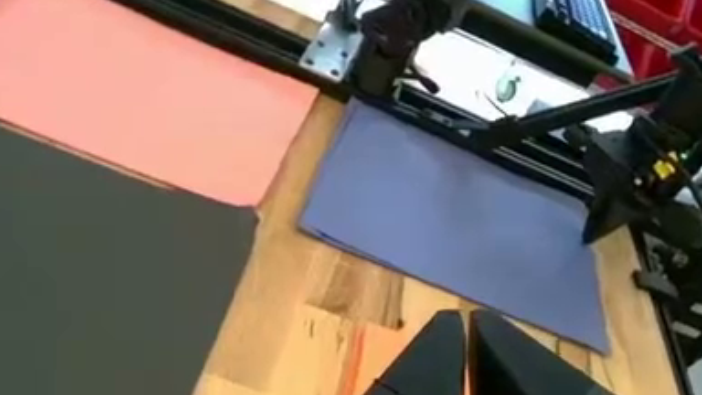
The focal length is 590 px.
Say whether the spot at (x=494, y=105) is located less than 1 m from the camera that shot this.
Yep.
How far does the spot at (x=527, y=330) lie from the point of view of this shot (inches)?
Approx. 19.9 in.
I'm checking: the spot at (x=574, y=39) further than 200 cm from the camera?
Nope.
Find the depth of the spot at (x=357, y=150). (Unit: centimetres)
Approx. 61.7 cm.
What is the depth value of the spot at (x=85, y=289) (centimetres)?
Approx. 39.3 cm.
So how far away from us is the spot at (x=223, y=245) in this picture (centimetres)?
Approx. 45.9 cm.
